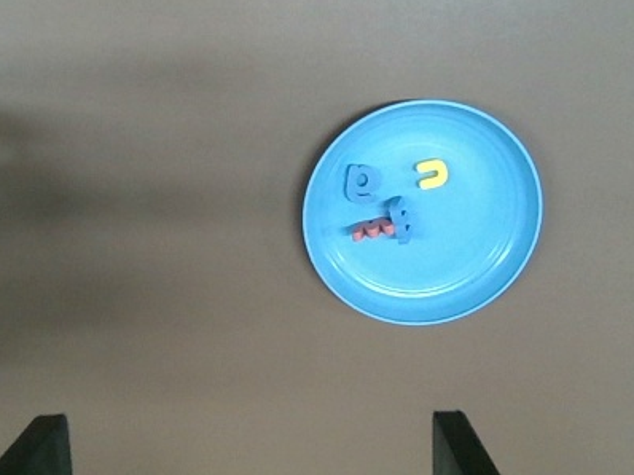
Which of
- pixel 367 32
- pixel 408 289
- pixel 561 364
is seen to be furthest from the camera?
pixel 561 364

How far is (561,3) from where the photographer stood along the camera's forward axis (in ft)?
1.570

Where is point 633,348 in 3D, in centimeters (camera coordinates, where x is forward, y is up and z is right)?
(59.0, -10.2, 29.4)

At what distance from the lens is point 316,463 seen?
63.0 cm

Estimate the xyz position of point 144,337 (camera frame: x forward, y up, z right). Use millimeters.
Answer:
(576, -92, -162)

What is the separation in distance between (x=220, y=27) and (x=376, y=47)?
4.94 inches

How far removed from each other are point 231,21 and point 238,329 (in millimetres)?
274

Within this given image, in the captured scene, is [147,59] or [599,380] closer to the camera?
[147,59]

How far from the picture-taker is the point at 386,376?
596mm

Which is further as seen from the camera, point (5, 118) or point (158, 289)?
point (158, 289)

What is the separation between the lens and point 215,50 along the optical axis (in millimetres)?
484

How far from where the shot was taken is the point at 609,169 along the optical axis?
52.8 centimetres

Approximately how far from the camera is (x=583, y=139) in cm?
51.8

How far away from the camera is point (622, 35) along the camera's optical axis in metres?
0.488

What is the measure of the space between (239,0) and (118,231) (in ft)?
0.735

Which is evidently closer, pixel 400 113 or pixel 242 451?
pixel 400 113

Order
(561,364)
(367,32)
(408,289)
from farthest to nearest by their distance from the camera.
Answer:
(561,364)
(408,289)
(367,32)

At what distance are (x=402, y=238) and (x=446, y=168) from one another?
7.0 cm

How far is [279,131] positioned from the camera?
1.671ft

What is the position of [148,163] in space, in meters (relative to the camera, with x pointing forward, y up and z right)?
(0.516, 0.063, -0.143)

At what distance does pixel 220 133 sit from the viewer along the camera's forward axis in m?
0.508

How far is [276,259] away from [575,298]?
274 millimetres

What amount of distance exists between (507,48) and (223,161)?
249 mm
